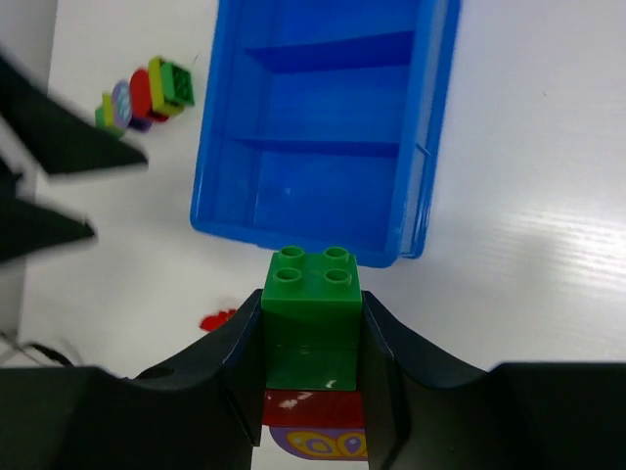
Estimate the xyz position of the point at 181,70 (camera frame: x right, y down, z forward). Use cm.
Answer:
(-16.8, -20.6, 46.3)

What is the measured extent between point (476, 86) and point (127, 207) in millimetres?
457

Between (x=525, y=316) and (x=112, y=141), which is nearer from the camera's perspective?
(x=112, y=141)

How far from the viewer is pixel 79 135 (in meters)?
0.23

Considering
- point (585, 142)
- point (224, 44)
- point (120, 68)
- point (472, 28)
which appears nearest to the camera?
point (585, 142)

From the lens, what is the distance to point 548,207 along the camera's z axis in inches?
11.22

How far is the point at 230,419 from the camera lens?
7.4 cm

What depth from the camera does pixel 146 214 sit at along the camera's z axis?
1.670 ft

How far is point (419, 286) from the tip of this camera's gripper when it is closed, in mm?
203

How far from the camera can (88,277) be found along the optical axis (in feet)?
1.87

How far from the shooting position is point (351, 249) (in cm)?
27.6

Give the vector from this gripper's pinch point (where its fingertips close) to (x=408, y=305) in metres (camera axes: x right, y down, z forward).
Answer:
(0.079, 0.036, 0.186)

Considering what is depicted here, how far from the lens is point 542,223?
287mm

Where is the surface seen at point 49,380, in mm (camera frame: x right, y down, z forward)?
(-23, 12, 33)

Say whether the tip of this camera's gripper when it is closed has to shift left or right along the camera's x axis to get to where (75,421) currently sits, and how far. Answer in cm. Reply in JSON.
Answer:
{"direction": "left", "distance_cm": 1.8}

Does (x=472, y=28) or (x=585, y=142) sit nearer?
(x=585, y=142)

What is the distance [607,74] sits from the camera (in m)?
0.27

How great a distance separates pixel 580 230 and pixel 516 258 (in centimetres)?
4.7

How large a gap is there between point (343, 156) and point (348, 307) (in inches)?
10.43

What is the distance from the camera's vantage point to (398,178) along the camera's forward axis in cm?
25.5

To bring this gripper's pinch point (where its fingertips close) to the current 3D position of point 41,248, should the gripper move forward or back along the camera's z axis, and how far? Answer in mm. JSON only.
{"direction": "forward", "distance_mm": 41}

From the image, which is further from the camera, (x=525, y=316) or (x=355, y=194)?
(x=355, y=194)

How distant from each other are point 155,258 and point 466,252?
0.38 metres

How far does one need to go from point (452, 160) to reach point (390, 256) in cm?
11.8

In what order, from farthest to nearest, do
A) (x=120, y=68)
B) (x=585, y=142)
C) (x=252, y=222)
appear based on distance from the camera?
1. (x=120, y=68)
2. (x=252, y=222)
3. (x=585, y=142)

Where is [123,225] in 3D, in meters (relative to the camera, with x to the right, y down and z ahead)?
(-0.273, -0.020, 0.532)

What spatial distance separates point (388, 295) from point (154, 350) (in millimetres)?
327
